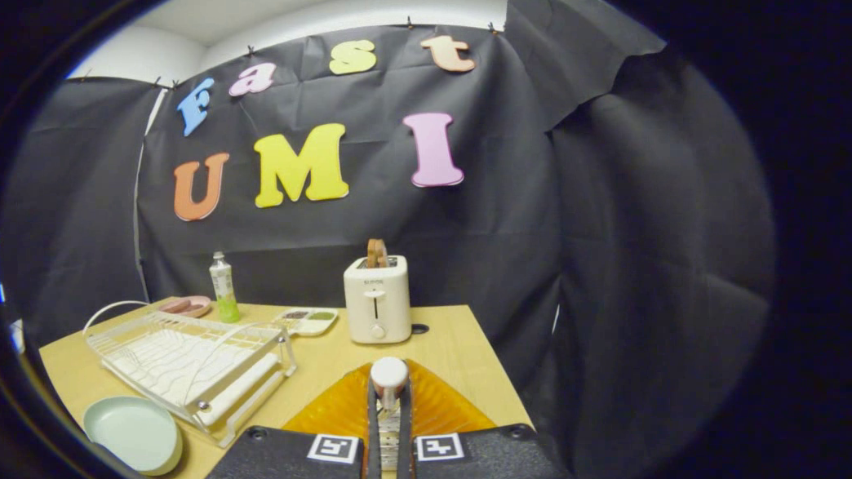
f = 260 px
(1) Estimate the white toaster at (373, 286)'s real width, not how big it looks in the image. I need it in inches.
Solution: 4.4 inches
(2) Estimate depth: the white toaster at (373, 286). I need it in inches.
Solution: 17.7 inches
